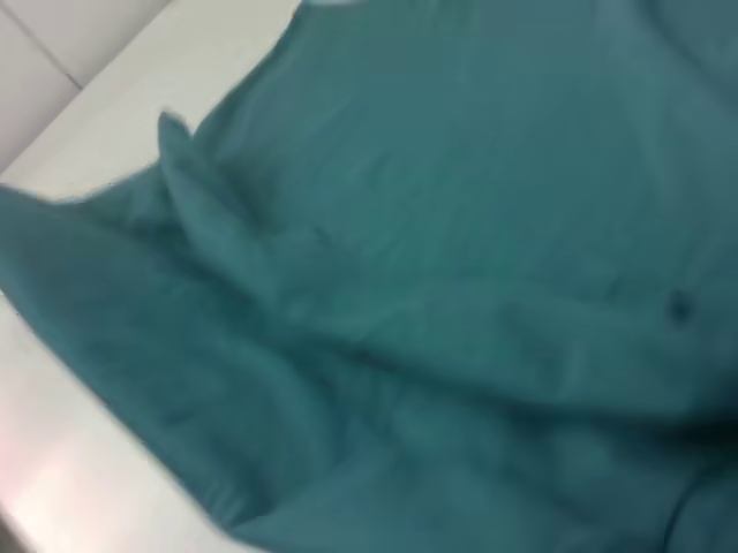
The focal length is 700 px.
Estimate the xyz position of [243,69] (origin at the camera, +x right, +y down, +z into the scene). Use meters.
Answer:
(-0.128, -0.203, 0.682)

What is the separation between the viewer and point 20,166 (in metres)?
0.874

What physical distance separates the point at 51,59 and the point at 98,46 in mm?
68

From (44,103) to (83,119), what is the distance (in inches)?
5.58

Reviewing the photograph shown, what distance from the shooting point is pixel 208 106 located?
0.669m

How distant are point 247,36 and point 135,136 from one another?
155mm

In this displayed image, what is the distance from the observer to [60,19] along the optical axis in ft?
3.107

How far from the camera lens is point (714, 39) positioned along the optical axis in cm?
36.4

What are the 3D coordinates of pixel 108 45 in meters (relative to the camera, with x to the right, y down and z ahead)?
(-0.377, -0.330, 0.997)

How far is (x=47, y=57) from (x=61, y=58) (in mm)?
18

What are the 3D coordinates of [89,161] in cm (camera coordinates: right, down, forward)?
(-30.4, -12.5, 74.9)

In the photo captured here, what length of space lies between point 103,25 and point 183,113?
399 mm

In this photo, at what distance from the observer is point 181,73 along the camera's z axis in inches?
30.29

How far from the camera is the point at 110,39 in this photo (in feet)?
3.268

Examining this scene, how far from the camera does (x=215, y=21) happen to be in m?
0.821

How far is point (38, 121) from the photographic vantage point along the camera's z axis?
0.954 meters

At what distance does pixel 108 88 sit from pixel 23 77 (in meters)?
0.144

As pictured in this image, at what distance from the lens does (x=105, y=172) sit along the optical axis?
0.703 meters
